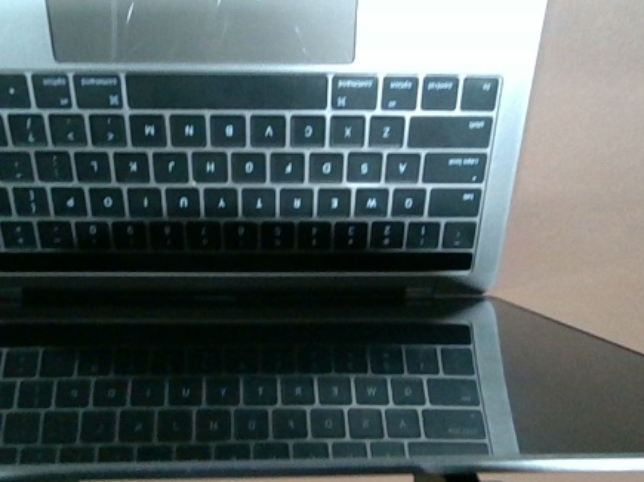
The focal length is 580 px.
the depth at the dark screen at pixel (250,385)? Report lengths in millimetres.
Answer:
About 196 millimetres
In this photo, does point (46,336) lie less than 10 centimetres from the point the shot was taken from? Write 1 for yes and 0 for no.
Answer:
0
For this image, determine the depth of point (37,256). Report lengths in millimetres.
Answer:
About 287 millimetres
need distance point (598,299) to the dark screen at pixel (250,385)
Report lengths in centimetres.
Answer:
About 23.0 centimetres
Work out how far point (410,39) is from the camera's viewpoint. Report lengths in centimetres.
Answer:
About 25.7 centimetres
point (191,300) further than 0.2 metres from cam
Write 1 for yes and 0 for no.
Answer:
1
